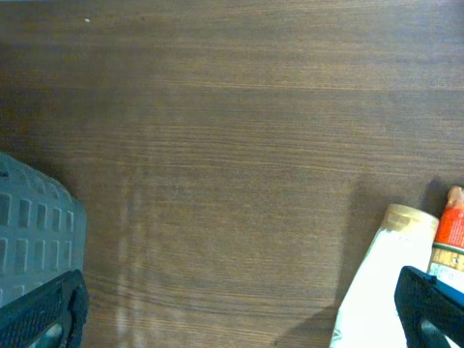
The horizontal offset in the image from the tool tip to the grey basket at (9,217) is 18.3 cm to the left.
Only counting the approach direction, the grey basket is forward of the fingertip plane by 13.3 cm.
